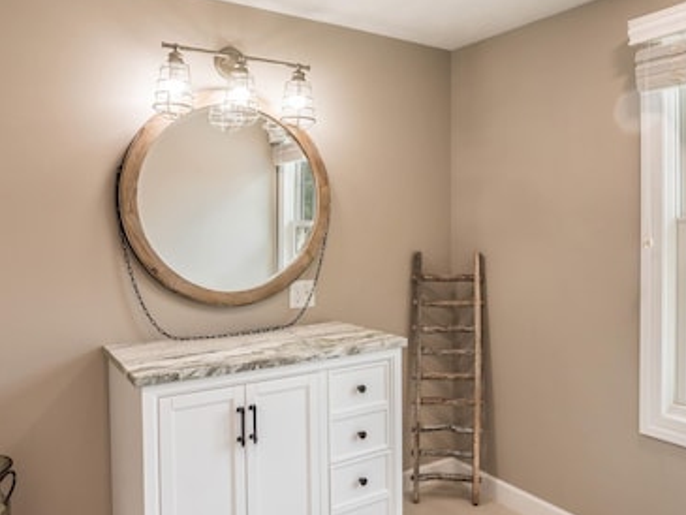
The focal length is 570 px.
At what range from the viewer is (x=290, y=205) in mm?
2693

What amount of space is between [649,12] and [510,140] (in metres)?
0.87

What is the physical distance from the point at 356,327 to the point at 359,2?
4.89ft

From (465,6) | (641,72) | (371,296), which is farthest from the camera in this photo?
(371,296)

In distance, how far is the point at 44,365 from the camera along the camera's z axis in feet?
7.50

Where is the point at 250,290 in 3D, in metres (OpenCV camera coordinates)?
(-0.40, 0.14, 2.62)

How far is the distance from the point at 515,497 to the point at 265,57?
96.9 inches

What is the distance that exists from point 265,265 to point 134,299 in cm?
56

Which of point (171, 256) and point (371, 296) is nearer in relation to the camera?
point (171, 256)

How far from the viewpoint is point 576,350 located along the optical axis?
253 centimetres

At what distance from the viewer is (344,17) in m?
2.72

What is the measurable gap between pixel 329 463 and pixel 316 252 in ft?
3.22

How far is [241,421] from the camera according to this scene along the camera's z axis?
208 cm

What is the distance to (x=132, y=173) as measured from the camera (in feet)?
7.68

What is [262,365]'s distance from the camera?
210cm

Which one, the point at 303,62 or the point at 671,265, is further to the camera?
the point at 303,62

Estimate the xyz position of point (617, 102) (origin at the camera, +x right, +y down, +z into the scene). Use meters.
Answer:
(1.16, -0.66, 2.28)

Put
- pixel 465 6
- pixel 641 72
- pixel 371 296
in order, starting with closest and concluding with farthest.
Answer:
pixel 641 72
pixel 465 6
pixel 371 296

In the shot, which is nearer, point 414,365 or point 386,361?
point 386,361

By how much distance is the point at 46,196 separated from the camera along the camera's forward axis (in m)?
2.26

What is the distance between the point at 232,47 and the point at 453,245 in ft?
5.20

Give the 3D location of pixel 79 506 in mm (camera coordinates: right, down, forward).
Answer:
(-1000, 954, 2369)

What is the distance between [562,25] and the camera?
2500 mm
